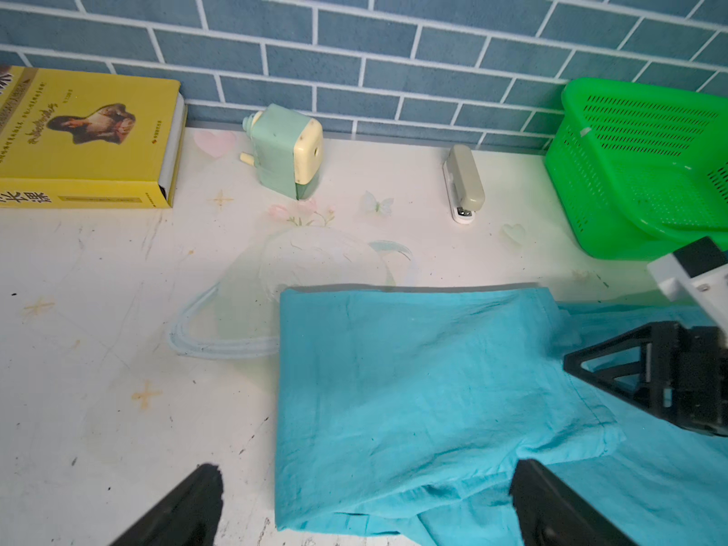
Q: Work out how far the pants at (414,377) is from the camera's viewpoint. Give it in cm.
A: 29.1 cm
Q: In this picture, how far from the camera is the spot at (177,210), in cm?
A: 35.6 cm
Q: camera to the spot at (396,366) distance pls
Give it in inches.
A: 11.6 in
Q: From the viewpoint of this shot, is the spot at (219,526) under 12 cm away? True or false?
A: false
